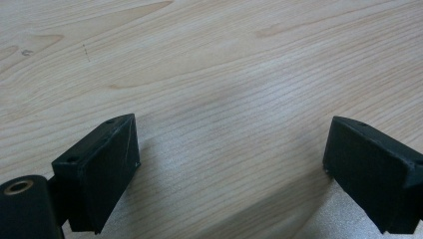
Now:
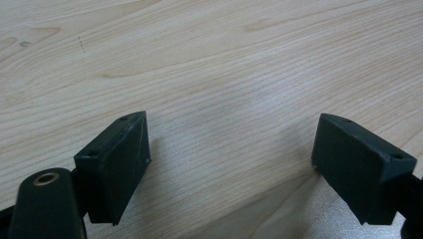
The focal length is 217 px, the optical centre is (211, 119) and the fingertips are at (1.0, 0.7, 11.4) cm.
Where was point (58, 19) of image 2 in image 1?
[61, 26]
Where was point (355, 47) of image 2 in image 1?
[372, 53]
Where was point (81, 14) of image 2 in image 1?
[85, 20]
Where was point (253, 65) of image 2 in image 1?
[267, 73]
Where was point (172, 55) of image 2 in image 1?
[181, 63]
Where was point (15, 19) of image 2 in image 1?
[16, 26]
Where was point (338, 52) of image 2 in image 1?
[355, 58]
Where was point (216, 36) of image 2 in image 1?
[227, 43]
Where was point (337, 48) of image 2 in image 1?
[354, 54]
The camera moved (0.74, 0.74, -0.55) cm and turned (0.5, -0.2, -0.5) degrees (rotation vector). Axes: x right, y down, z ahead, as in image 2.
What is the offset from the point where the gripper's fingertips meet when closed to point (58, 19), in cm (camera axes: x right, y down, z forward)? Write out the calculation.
Match in image 1: (61, 26)
Lens distortion: small
With the camera's turn undone = (61, 26) rotated by (-0.5, 0.2, 0.5) degrees = (63, 27)
Shift in y = 27 − 19 = 8 px, too small to triangulate
Depth ≈ 14.3 cm
Right of the camera ≈ -10.2 cm
Down from the camera ≈ -6.7 cm
Offset = (right, down, depth) − fingertips = (-10.2, -6.7, 14.3) − (1.0, 0.7, 11.4) = (-11.2, -7.4, 2.9) cm
Is that point where the fingertips would close? no
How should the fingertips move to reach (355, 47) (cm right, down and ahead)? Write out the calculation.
Match in image 1: (372, 53)
Lens distortion: small
With the camera's turn undone = (372, 53) rotated by (-0.5, 0.2, 0.5) degrees = (373, 56)
Shift in x = 373 − 355 = 18 px
Pixels from centre = 373 − 211 = 162 px
Depth = (focal length × move right − pixels from centre × move ahead) ÷ shift = (217 × 0.74 − 162 × (-0.55)) ÷ 18 = (160.58 − (-89.1)) ÷ 18 = 249.68 ÷ 18 = 13.9 cm
Right of the camera = (x − centre x) × depth ÷ focal length = (355 − 211) × 13.9 ÷ 217 = 9.2 cm
Down from the camera = (y − centre y) × depth ÷ focal length = (47 − 119) × 13.9 ÷ 217 = -4.6 cm
Offset = (right, down, depth) − fingertips = (9.2, -4.6, 13.9) − (1.0, 0.7, 11.4) = (8.2, -5.3, 2.5) cm
Is that point where the fingertips would close? no
